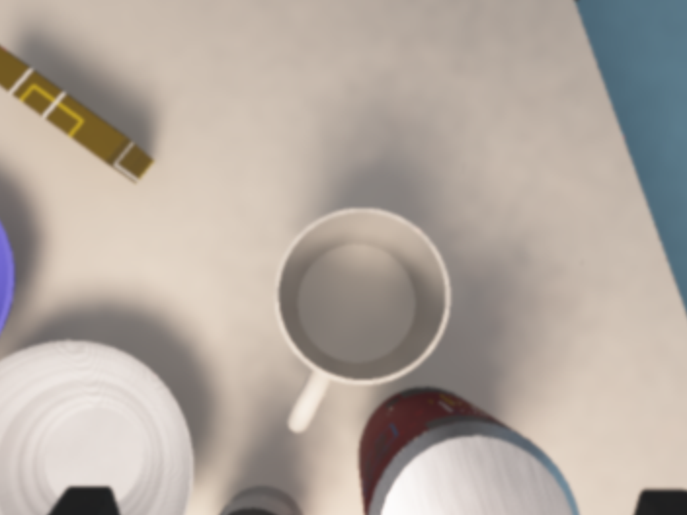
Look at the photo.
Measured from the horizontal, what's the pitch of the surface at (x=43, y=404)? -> Around 42°
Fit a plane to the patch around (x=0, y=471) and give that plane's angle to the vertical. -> Around 47°
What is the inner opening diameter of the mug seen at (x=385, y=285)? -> Around 6.9 cm
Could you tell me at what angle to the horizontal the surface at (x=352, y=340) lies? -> Around 0°
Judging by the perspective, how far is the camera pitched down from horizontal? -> Around 83°
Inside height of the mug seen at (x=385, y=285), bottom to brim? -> Around 8.3 cm
